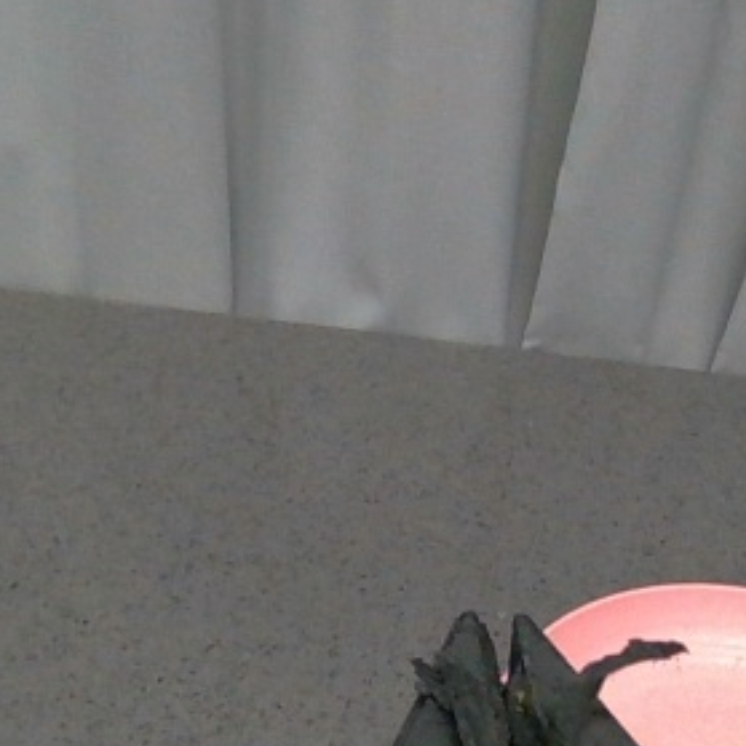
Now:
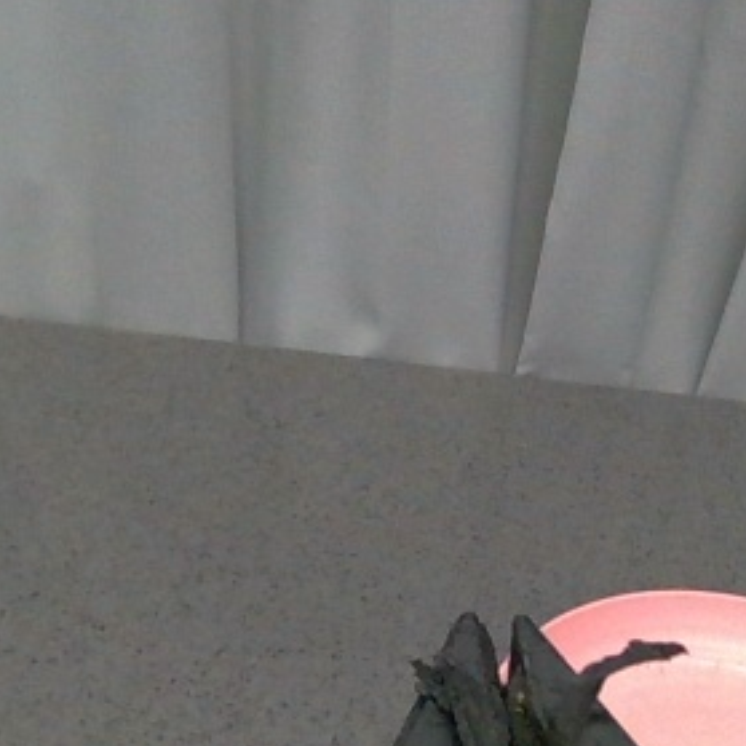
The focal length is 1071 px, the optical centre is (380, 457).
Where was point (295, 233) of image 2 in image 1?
[290, 200]
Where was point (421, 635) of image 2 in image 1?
[423, 628]
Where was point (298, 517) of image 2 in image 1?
[293, 502]
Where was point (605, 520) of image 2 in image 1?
[617, 505]
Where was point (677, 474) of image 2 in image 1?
[692, 456]
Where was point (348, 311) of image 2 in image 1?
[347, 282]
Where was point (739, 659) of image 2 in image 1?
out of view
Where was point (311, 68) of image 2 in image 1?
[307, 23]
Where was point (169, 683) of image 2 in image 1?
[156, 682]
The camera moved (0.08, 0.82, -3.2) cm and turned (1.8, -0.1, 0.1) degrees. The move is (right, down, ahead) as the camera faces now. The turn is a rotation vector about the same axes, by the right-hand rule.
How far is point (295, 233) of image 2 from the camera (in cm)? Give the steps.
In image 1: (290, 200)
Lens distortion: small
With the camera's turn undone = (290, 200) rotated by (-1.8, 0.1, -0.1) degrees = (292, 236)
Shift in x = 292 − 295 = -3 px, too small to triangulate
Depth by eye ≈ 73.2 cm
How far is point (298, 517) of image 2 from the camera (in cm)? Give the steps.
In image 1: (293, 502)
Lens distortion: small
With the camera's turn undone = (293, 502) rotated by (-1.8, 0.1, -0.1) degrees = (295, 536)
Shift in y = 536 − 517 = 19 px
Pixels from centre = 536 − 457 = 79 px
Depth = (focal length × move down − pixels from centre × move ahead) ÷ shift = (1071 × 0.82 − 79 × (-3.2)) ÷ 19 = (878.22 − (-252.8)) ÷ 19 = 1131.02 ÷ 19 = 59.5 cm
